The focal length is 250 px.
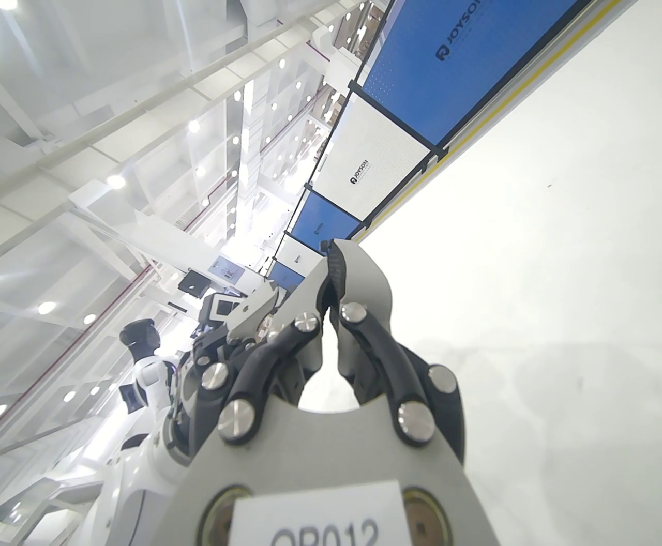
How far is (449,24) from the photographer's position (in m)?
1.614

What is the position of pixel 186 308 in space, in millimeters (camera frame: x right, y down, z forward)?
(-3921, 1259, 6147)

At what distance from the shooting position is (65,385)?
19.185 ft

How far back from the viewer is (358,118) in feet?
7.509

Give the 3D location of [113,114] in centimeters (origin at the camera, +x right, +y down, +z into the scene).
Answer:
(-487.0, -323.1, 504.0)

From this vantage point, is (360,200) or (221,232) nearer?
(360,200)

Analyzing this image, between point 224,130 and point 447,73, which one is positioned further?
point 224,130

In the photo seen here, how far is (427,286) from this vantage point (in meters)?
0.307

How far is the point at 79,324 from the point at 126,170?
4167mm

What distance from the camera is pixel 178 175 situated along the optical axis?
20.641 feet

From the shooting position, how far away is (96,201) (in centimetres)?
450.1

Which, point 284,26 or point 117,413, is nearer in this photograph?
point 117,413

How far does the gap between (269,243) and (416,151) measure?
18.985 ft

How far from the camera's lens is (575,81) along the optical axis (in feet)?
0.852

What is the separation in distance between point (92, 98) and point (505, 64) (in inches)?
280.12

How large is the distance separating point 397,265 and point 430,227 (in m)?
0.085

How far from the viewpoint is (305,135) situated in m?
7.702

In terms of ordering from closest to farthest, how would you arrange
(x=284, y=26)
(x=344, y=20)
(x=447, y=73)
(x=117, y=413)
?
(x=447, y=73), (x=117, y=413), (x=284, y=26), (x=344, y=20)

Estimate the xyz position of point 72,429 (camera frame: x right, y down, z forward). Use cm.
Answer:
(-700.9, 450.1, 607.2)

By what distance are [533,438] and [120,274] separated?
848.6 cm

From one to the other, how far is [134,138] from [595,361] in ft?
23.427

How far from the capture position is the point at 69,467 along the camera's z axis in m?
5.659

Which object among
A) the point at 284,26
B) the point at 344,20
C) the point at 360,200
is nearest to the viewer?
the point at 360,200
